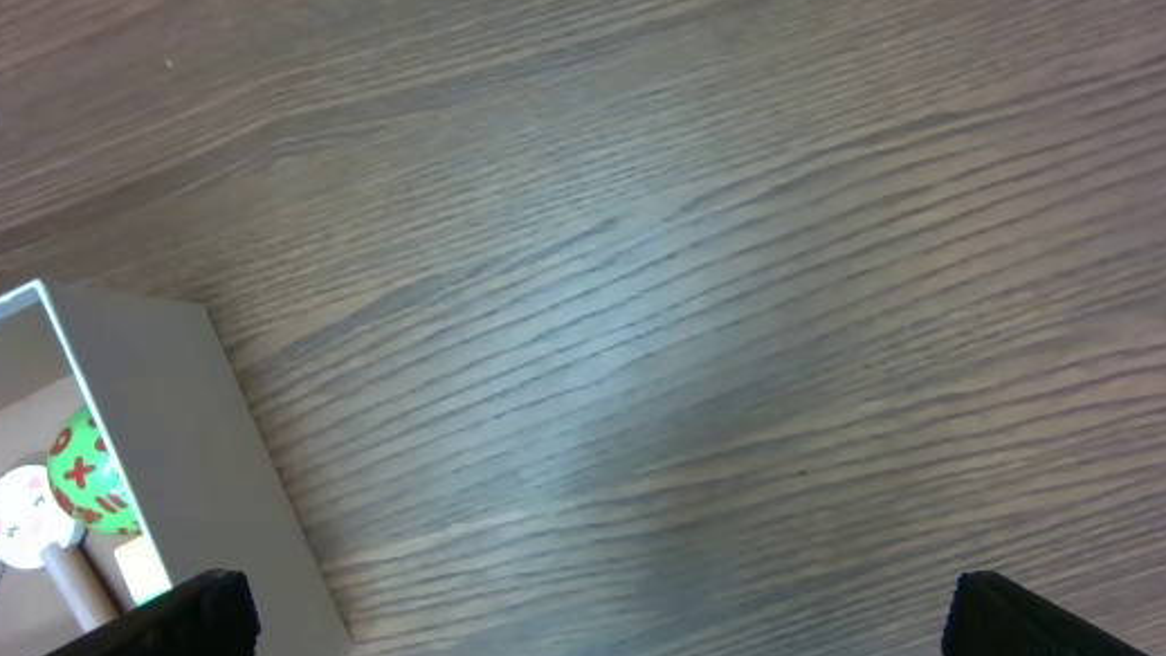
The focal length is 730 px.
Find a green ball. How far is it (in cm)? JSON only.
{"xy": [88, 486], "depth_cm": 29.9}
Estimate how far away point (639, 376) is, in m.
0.350
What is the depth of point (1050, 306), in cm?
33.8
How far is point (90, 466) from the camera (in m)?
0.299
